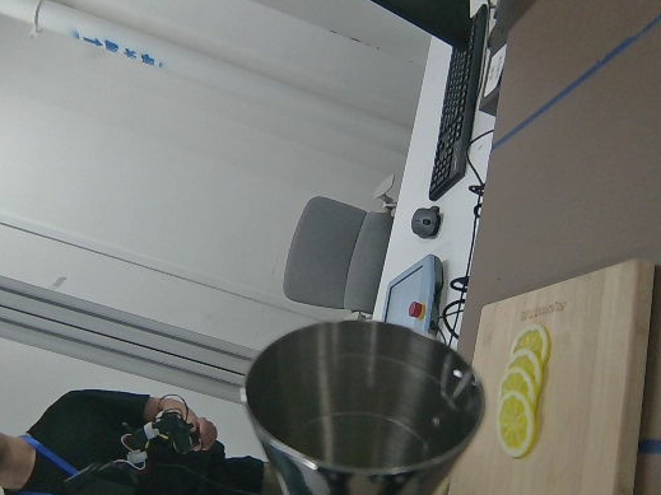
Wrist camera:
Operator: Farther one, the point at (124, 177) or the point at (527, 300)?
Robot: I'd go with the point at (124, 177).
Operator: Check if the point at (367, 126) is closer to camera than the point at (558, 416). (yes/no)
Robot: no
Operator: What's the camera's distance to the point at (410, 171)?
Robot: Estimated at 1.58 meters.
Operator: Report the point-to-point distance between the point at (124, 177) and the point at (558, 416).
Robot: approx 2.50 meters
